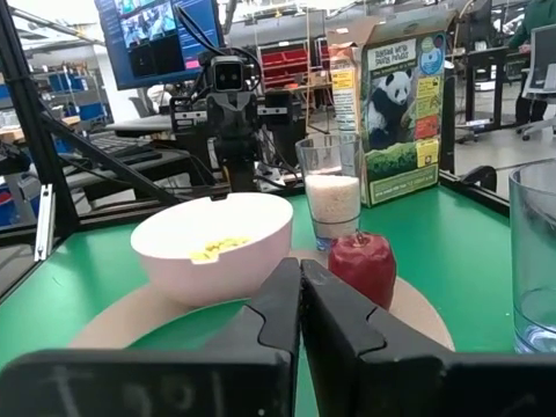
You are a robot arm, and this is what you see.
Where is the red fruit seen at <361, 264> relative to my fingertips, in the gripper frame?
Right by 8 cm, down by 11 cm and forward by 20 cm.

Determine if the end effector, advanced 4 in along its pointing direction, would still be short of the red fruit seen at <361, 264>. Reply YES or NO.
YES.

